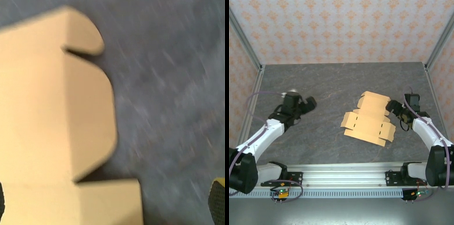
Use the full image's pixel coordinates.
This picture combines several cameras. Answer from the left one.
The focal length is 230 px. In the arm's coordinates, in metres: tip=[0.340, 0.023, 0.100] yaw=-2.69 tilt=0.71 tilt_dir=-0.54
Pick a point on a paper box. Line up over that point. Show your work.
Paper box: pixel (33, 122)
Where the gripper would land: (153, 162)
Error right in the image ≈ -0.089 m
Error up in the image ≈ 0.030 m
Image right, in the arm's axes = (cos(yaw), sin(yaw)) = (cos(-2.69), sin(-2.69)) = (-0.900, -0.436)
Image up, in the arm's axes = (-sin(yaw), cos(yaw)) = (0.436, -0.900)
Move = error right · image right + error up · image up = -0.089 · (-0.900, -0.436) + 0.030 · (0.436, -0.900) = (0.093, 0.012) m
New position = tip + move = (0.340, 0.023) + (0.093, 0.012) = (0.433, 0.035) m
Length of the move = √(0.093² + 0.012²) = 0.094 m
Already lined up (within 0.02 m)? 0.094 ≥ 0.02, so no
